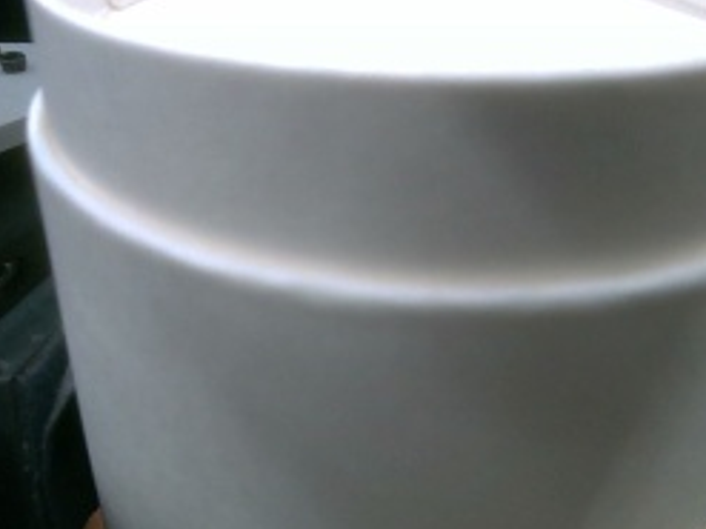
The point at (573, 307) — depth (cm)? That's 4 centimeters.
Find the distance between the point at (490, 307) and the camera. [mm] Estimated at 36 millimeters.
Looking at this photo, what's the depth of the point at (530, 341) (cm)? The camera is 4 centimeters from the point at (530, 341).
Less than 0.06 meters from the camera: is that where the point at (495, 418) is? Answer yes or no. yes
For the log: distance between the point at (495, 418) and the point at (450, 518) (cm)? About 1 centimeter apart.
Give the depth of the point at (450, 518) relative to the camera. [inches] Looks like 2 inches.
